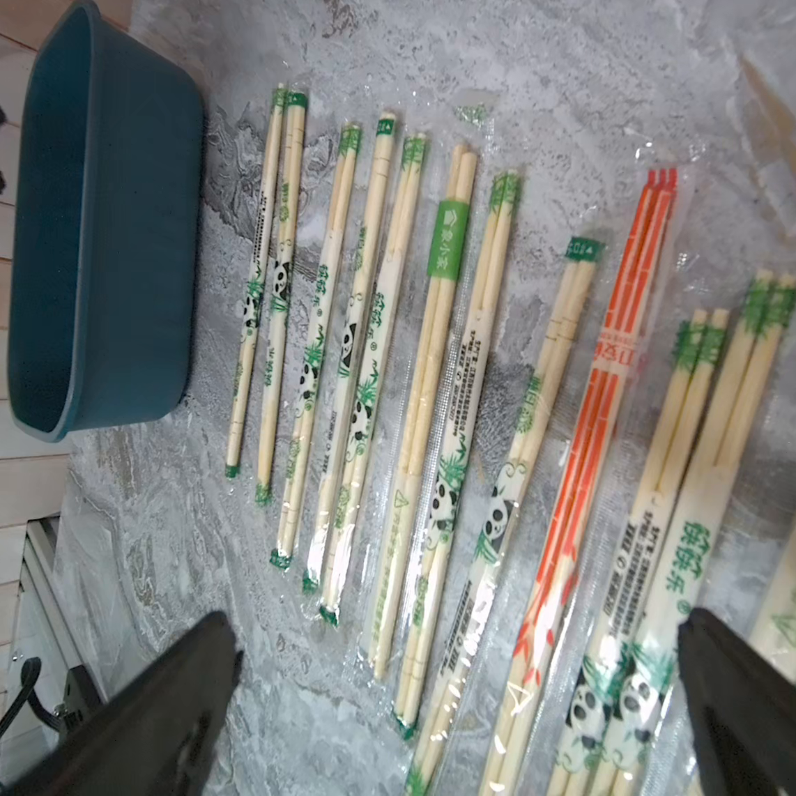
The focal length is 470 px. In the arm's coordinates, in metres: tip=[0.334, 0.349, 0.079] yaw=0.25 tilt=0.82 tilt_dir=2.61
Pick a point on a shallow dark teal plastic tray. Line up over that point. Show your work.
Shallow dark teal plastic tray: at (113, 109)
Spot straight below the gripper: (589, 564)
Gap right in the picture ≈ -0.239 m
Gap up in the picture ≈ 0.194 m
Picture right, in the arm's axes = (cos(yaw), sin(yaw)) = (cos(0.25), sin(0.25)) = (0.969, 0.247)
Picture up, in the arm's axes = (-sin(yaw), cos(yaw)) = (-0.247, 0.969)
Move = gap right × picture right + gap up × picture up = -0.239 × (0.969, 0.247) + 0.194 × (-0.247, 0.969) = (-0.280, 0.129) m
Target = tip + move = (0.334, 0.349) + (-0.280, 0.129) = (0.054, 0.478) m
Length of the move = √((-0.280)² + 0.129²) = 0.308 m
Lined up before the move (within 0.02 m)? 0.308 ≥ 0.02, so no
